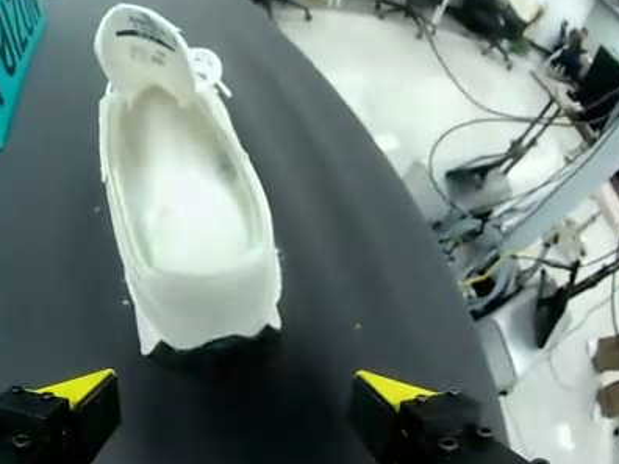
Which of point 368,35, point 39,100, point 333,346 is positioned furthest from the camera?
point 368,35

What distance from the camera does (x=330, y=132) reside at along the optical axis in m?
0.34

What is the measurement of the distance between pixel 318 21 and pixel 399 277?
2.56m

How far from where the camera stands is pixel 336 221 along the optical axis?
277mm

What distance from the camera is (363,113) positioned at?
1653 mm

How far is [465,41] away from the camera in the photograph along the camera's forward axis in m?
3.06

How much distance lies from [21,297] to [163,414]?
0.14m

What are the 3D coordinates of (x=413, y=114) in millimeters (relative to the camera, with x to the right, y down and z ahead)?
(630, -675, 1787)

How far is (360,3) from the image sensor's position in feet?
8.96

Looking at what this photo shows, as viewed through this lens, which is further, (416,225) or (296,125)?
(296,125)

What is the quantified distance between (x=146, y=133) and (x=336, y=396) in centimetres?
20.5

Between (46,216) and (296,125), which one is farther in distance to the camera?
(296,125)

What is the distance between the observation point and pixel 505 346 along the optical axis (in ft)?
2.54

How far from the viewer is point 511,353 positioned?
762 mm

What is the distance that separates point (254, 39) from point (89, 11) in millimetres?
347

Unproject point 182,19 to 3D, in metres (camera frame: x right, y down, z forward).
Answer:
(-0.182, -0.347, 0.421)

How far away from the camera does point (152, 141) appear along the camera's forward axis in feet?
0.53

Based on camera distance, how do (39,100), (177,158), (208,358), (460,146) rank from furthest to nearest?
(460,146) > (39,100) > (208,358) > (177,158)

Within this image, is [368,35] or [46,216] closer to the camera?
[46,216]

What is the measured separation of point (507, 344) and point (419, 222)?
732 millimetres

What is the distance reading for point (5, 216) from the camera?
19.9cm

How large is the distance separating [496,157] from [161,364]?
3.754 ft

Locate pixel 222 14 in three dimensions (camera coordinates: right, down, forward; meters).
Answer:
(-0.122, -0.364, 0.449)
